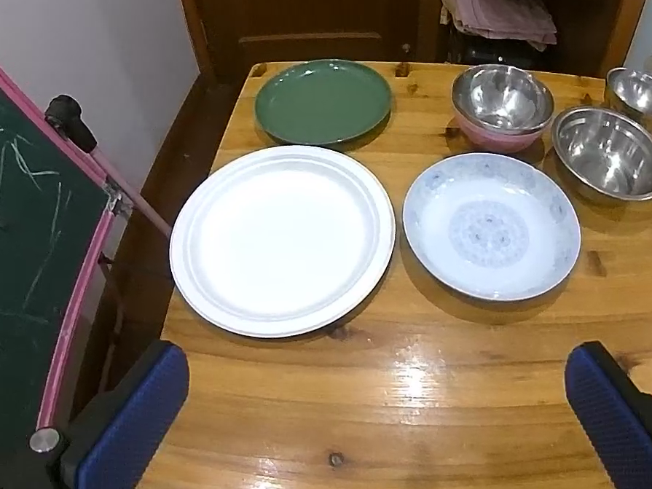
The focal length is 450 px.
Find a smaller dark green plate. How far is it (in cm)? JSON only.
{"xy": [321, 100], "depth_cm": 57.6}
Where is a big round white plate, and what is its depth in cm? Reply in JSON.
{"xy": [285, 238], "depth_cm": 45.2}
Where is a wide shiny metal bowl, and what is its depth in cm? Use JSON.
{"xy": [613, 159], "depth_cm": 50.0}
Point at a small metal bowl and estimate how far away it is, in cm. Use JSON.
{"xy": [637, 97], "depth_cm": 54.3}
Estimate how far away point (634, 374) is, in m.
0.35
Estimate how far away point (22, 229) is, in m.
0.48
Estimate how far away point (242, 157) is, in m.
0.50
